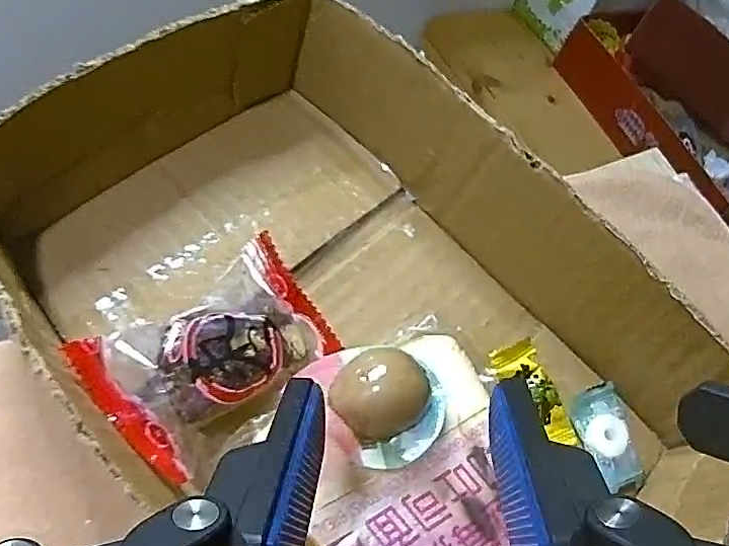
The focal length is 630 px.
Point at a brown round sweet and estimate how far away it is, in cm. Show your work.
Pixel: (381, 392)
Edge pixels: (347, 422), (416, 362)
Span in the image = √((416 − 347)² + (422 − 362)²) = 91 px
Actual span ≈ 2.7 cm
Distance from the camera = focal length × actual span / span in the image = 630 × 2.7 / 91 = 18.7 cm
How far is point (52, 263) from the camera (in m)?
0.209
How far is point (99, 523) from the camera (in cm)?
17.3
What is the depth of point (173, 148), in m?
0.253
